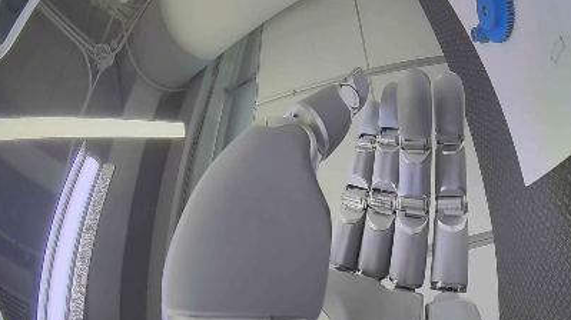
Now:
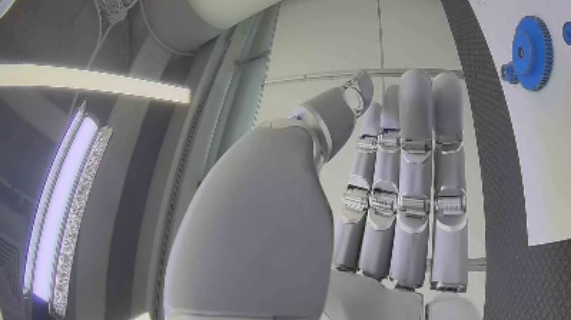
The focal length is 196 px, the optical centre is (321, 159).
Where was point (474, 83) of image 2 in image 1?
[453, 56]
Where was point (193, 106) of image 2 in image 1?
[189, 139]
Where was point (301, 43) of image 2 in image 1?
[287, 60]
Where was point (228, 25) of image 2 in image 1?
[214, 54]
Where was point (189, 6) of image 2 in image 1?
[175, 42]
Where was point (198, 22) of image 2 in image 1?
[185, 56]
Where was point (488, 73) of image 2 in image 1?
[463, 42]
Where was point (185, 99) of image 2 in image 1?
[180, 133]
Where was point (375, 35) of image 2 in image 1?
[357, 38]
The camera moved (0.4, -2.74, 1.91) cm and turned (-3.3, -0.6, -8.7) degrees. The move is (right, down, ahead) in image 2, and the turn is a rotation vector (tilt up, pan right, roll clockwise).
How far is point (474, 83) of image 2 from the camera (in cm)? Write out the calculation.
In image 1: (453, 56)
Lens distortion: too large to triangulate
Depth ≈ 29.5 cm
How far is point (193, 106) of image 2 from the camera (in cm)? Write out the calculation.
In image 1: (189, 139)
Lens distortion: too large to triangulate
Depth ≈ 141.5 cm
